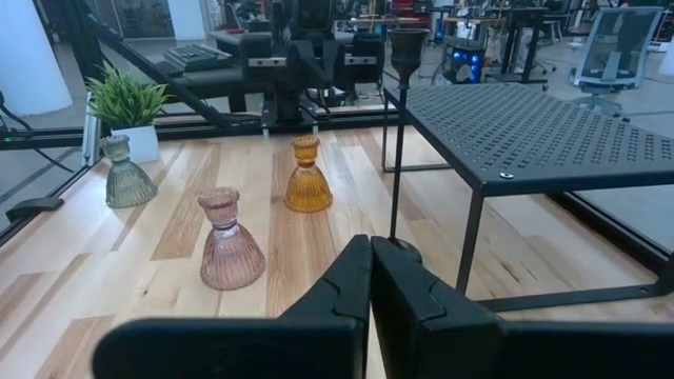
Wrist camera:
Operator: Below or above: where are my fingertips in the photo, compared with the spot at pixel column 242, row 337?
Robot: above
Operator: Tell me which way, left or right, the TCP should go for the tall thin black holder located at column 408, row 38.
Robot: right
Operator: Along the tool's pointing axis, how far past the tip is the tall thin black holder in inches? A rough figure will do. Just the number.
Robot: 7
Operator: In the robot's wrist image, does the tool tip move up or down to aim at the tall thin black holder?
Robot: up
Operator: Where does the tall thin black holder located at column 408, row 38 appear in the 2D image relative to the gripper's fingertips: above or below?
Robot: above
